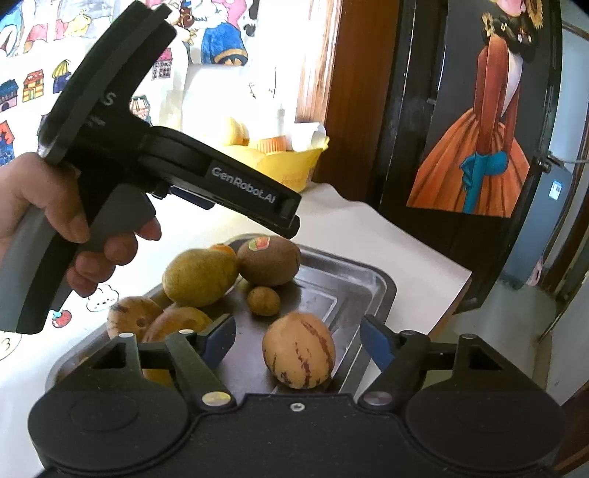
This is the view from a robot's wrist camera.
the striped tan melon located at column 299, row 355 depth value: 16.3 cm.
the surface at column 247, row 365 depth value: 19.8 cm.
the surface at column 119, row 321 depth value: 17.0 cm.
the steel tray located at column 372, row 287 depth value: 27.5 cm.
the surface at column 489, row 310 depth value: 121.4 cm.
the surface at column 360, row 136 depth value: 58.0 cm.
